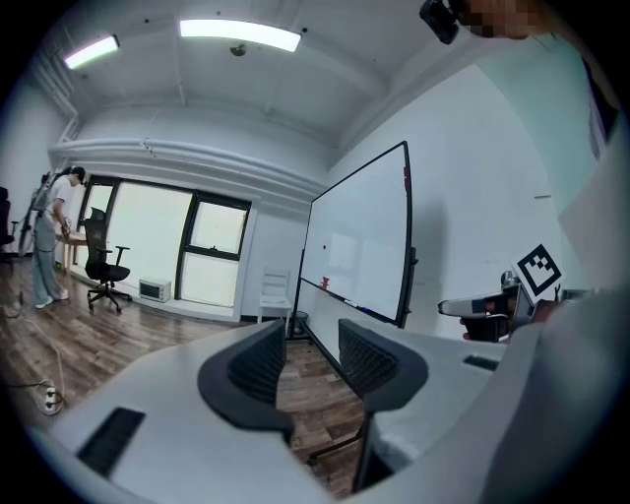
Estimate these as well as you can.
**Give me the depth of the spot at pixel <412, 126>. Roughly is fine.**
0.90 m

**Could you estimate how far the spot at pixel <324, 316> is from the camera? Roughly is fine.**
1.67 m

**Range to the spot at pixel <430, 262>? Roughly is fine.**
0.73 m

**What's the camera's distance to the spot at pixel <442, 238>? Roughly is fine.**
0.68 m

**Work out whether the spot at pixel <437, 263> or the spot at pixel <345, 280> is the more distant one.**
the spot at pixel <345, 280>

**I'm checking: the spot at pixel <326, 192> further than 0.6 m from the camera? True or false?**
true

